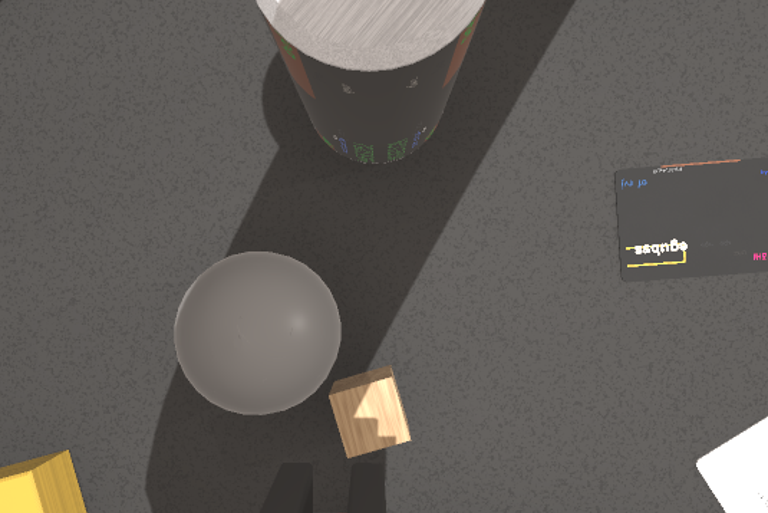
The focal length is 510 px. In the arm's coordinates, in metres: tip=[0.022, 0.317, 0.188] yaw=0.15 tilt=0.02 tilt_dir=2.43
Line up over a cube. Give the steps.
Cube: pixel (369, 411)
Going straight down, the gripper lands at: (353, 399)
Error right in the image ≈ 0.007 m
Error up in the image ≈ -0.005 m
Image right, in the arm's axes = (cos(yaw), sin(yaw)) = (cos(0.15), sin(0.15)) = (0.989, 0.149)
Image up, in the arm's axes = (-sin(yaw), cos(yaw)) = (-0.149, 0.989)
Move = error right × image right + error up × image up = 0.007 × (0.989, 0.149) + (-0.005) × (-0.149, 0.989) = (0.008, -0.004) m
Goal = tip + move = (0.022, 0.317) + (0.008, -0.004) = (0.030, 0.313) m
Length of the move = √(0.008² + (-0.004)²) = 0.009 m
Lined up before moving (within 0.02 m)? 0.009 < 0.02, so yes
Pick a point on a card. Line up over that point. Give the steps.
Card: pixel (709, 219)
Going straight down, the gripper lands at: (353, 399)
Error right in the image ≈ 0.167 m
Error up in the image ≈ 0.081 m
Image right, in the arm's axes = (cos(yaw), sin(yaw)) = (cos(0.15), sin(0.15)) = (0.989, 0.149)
Image up, in the arm's axes = (-sin(yaw), cos(yaw)) = (-0.149, 0.989)
Move = error right × image right + error up × image up = 0.167 × (0.989, 0.149) + 0.081 × (-0.149, 0.989) = (0.153, 0.105) m
Goal = tip + move = (0.022, 0.317) + (0.153, 0.105) = (0.175, 0.422) m
Length of the move = √(0.153² + 0.105²) = 0.186 m
Lined up before moving (within 0.02 m)? 0.186 ≥ 0.02, so no
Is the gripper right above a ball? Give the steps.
Ball: pixel (257, 332)
Going straight down, the gripper lands at: (353, 399)
Error right in the image ≈ -0.032 m
Error up in the image ≈ 0.033 m
Image right, in the arm's axes = (cos(yaw), sin(yaw)) = (cos(0.15), sin(0.15)) = (0.989, 0.149)
Image up, in the arm's axes = (-sin(yaw), cos(yaw)) = (-0.149, 0.989)
Move = error right × image right + error up × image up = -0.032 × (0.989, 0.149) + 0.033 × (-0.149, 0.989) = (-0.037, 0.028) m
Goal = tip + move = (0.022, 0.317) + (-0.037, 0.028) = (-0.015, 0.345) m
Length of the move = √((-0.037)² + 0.028²) = 0.046 m
Lined up (within 0.02 m)? 0.046 ≥ 0.02, so no
